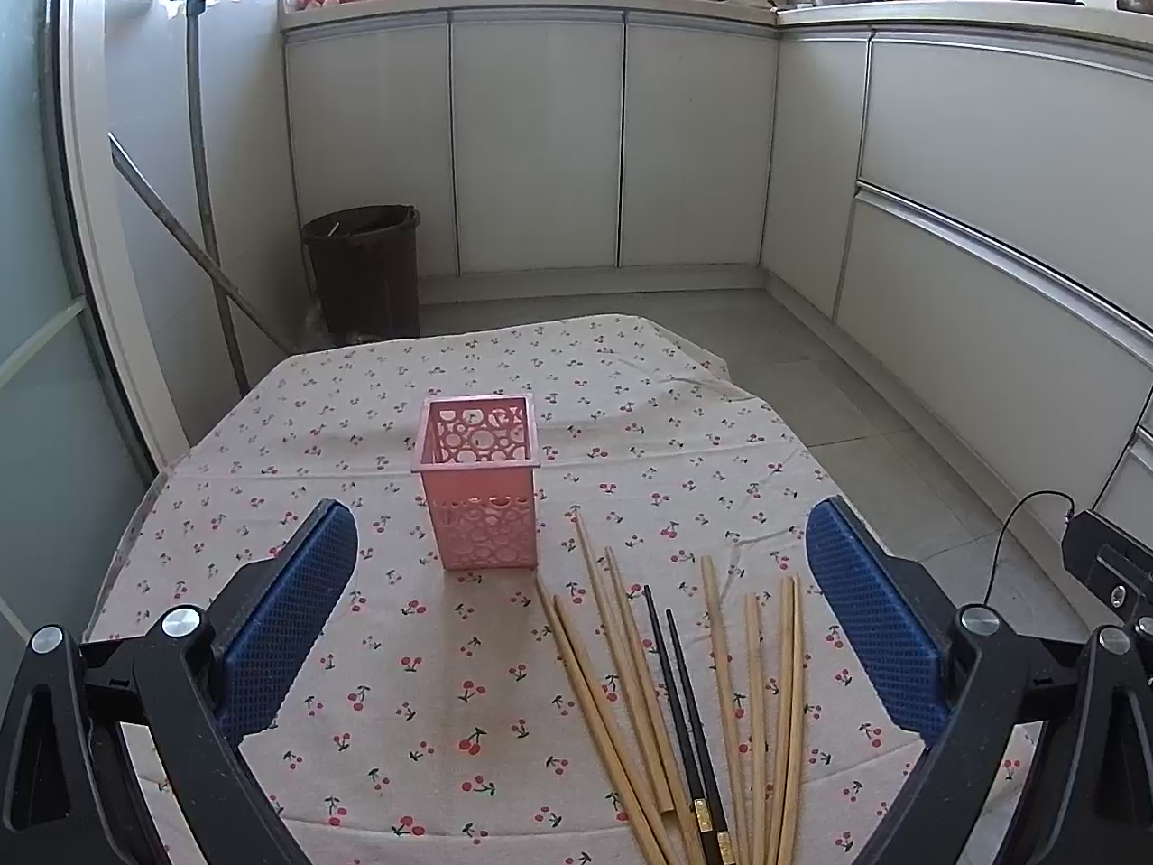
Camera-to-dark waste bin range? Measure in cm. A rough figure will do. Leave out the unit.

101

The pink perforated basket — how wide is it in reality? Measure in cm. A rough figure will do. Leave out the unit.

7

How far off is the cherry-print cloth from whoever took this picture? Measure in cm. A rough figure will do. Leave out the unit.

24

